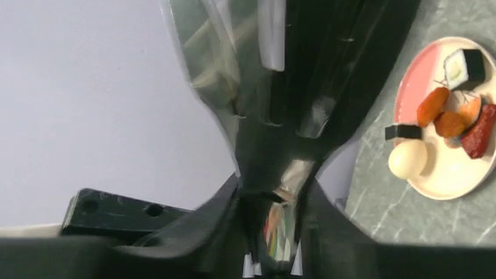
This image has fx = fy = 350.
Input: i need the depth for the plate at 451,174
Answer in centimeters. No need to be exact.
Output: 43 cm
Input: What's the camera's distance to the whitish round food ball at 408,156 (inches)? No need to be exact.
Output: 18 in
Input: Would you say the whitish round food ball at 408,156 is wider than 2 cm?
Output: yes
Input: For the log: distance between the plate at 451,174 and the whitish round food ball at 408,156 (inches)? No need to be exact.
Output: 2 in
